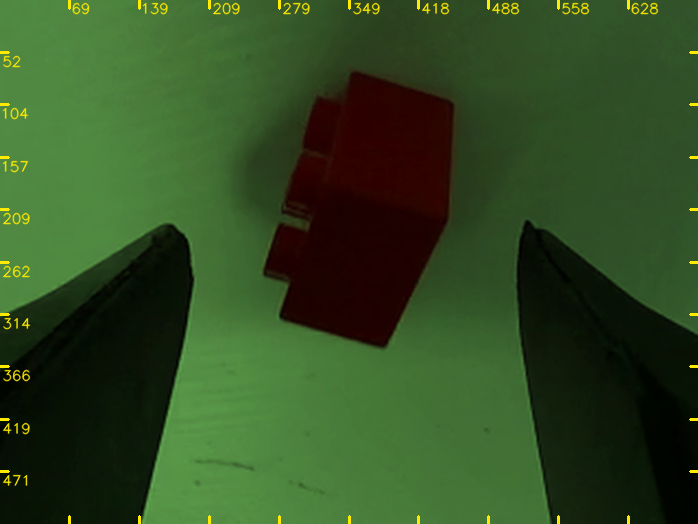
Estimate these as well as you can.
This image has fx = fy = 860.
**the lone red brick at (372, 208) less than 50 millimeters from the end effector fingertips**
Yes.

